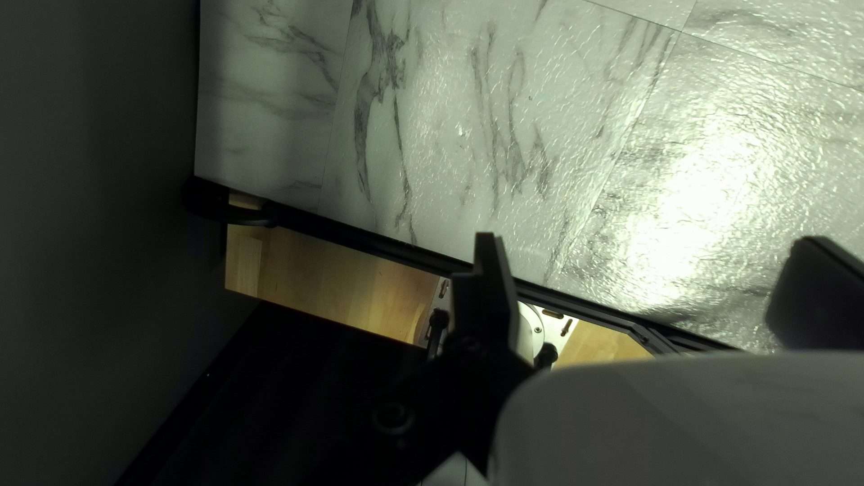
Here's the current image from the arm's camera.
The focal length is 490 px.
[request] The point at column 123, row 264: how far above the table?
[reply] Its height is 12.5 centimetres.
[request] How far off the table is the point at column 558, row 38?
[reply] Its height is 0.0 centimetres.
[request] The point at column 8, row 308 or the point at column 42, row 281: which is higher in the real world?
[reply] The point at column 8, row 308 is higher.
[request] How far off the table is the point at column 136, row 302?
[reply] Its height is 10.8 centimetres.
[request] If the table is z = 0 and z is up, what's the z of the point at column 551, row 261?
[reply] It's 0.0 centimetres up.
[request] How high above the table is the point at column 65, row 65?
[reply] It's 16.6 centimetres up.
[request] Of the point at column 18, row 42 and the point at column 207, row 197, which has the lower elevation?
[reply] The point at column 207, row 197 is lower.
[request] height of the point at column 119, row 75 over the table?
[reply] Its height is 11.1 centimetres.
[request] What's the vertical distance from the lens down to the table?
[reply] It's 52.4 centimetres up.
